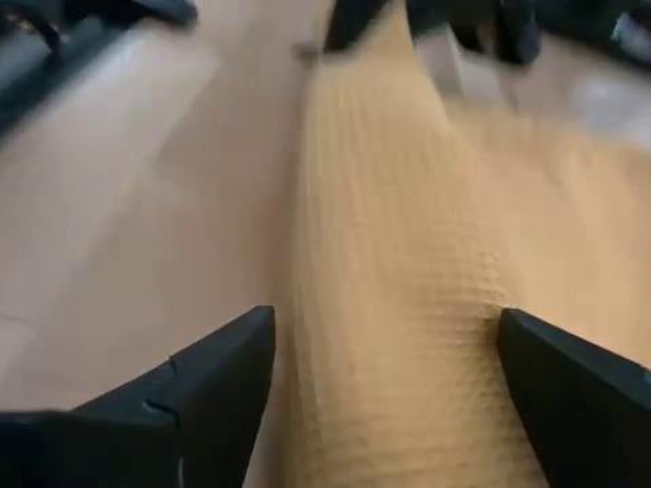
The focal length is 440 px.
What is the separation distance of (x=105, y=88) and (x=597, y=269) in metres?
0.219

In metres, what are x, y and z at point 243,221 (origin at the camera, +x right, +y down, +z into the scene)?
(-0.028, -0.008, 0.152)

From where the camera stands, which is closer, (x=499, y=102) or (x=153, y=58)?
(x=153, y=58)

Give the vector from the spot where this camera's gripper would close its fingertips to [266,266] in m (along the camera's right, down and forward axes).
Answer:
(-0.035, -0.012, 0.034)

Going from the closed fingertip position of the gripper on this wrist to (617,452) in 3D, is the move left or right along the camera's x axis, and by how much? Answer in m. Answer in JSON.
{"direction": "right", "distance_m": 0.028}

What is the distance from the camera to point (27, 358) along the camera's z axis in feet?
0.343

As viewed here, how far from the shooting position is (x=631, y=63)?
1.463 feet

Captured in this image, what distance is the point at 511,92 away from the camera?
12.01 inches

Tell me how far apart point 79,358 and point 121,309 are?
1.6cm

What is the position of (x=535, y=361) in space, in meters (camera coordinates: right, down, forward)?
(0.042, 0.024, 0.086)

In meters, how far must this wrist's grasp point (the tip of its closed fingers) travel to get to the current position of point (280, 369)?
0.034

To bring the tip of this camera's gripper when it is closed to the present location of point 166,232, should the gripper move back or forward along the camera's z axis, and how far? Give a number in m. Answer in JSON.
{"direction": "forward", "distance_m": 0.032}

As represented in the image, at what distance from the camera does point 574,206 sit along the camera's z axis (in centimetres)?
21.4

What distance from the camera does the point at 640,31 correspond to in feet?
1.527

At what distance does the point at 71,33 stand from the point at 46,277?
13.4 centimetres

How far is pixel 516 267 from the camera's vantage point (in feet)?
0.555

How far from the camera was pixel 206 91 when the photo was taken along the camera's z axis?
7.82 inches

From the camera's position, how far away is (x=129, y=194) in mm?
146

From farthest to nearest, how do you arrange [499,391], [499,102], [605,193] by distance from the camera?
[499,102] > [605,193] > [499,391]

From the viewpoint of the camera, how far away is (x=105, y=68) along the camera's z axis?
0.188m

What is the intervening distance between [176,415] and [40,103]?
0.152 m

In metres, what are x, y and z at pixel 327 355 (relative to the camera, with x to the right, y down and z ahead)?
(0.001, 0.027, 0.104)

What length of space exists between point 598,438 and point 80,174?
0.155 metres

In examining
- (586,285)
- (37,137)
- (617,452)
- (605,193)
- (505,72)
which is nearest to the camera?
(617,452)

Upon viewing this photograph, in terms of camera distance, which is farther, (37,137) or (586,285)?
(586,285)

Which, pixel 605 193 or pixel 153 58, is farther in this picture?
pixel 605 193

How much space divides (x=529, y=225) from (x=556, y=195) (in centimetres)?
3.8
